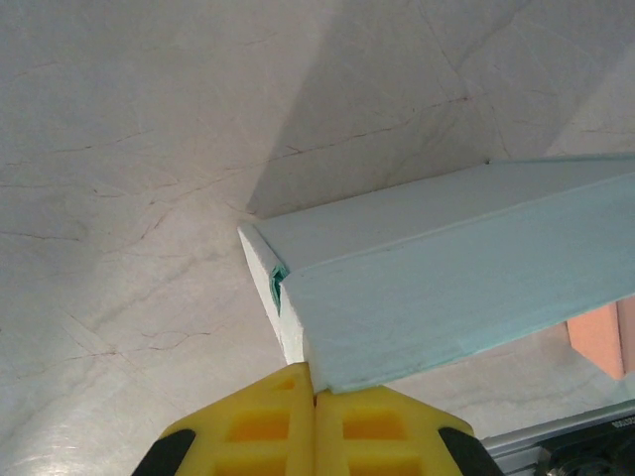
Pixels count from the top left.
Is the point at [438, 369] less than 0.2 m out from the lens? -> no
Does the point at [354, 354] or the point at [136, 317] sit farther from the camera? -> point at [136, 317]
In this picture, how far from the camera is the point at [318, 413]? Give it in metres. -> 0.068
